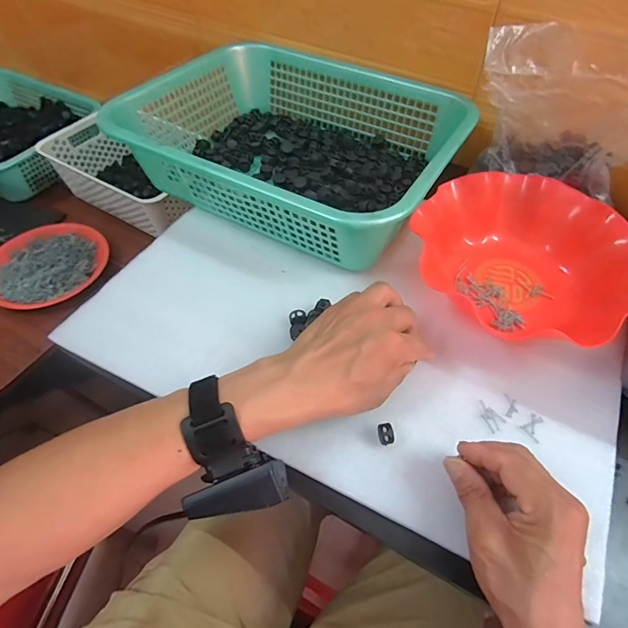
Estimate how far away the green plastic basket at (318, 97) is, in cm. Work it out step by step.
Edge pixels: (115, 97), (407, 218)
Real span ≈ 39.7 cm
Apparent span = sqrt((407 - 115)^2 + (218 - 97)^2) = 316 px
Focal length ≈ 410 px
Distance = focal length * real span / apparent span = 410 * 39.7 / 316 = 51.5 cm
